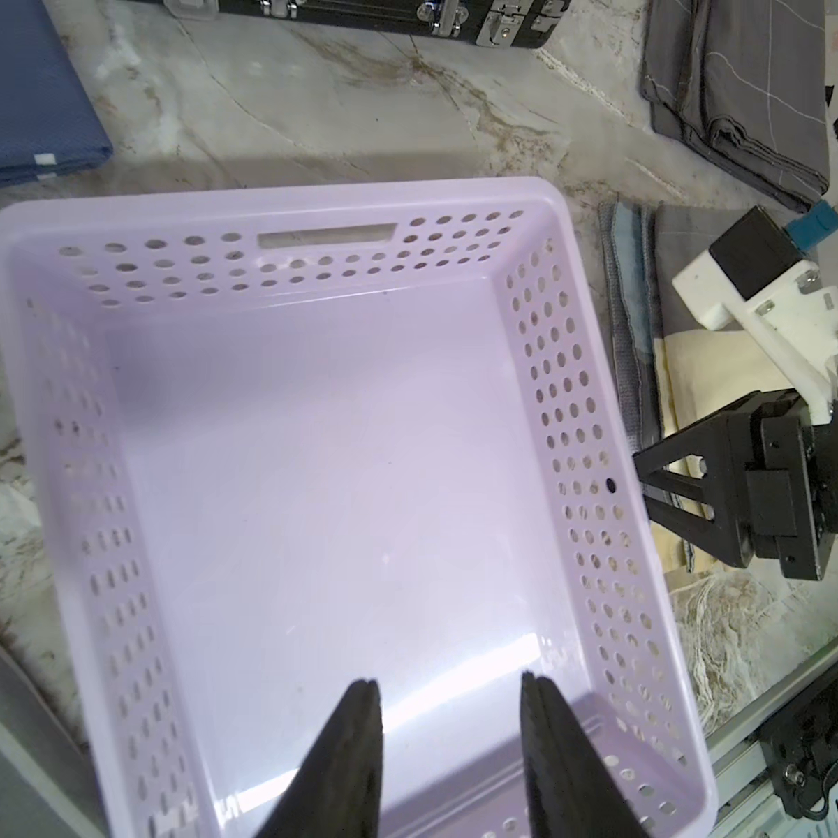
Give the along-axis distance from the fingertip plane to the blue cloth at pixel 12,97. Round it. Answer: 8 inches
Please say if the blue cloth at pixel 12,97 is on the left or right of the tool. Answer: Left
